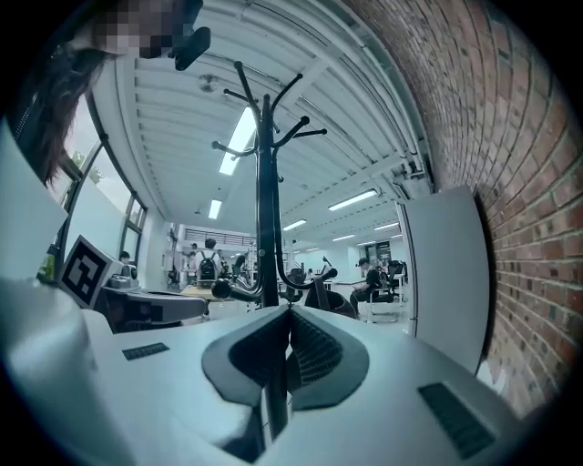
Q: In the actual world, the stand at (266,201) is how far from the surface at (395,312)?
Options: 1.66m | 1.12m | 3.66m | 2.47m
A: 3.66m
Q: In the actual world, the surface at (349,222) is how far from the surface at (344,217)?
Options: 0.14m | 0.23m | 0.09m
A: 0.23m
Q: In the actual world, the surface at (226,159) is how far from the surface at (341,171)?
Options: 4.22m | 2.18m
A: 2.18m
Q: In the actual world, the surface at (182,200) is how far from the surface at (212,197)?
Options: 1.96m | 0.97m | 0.48m | 3.94m
A: 0.97m
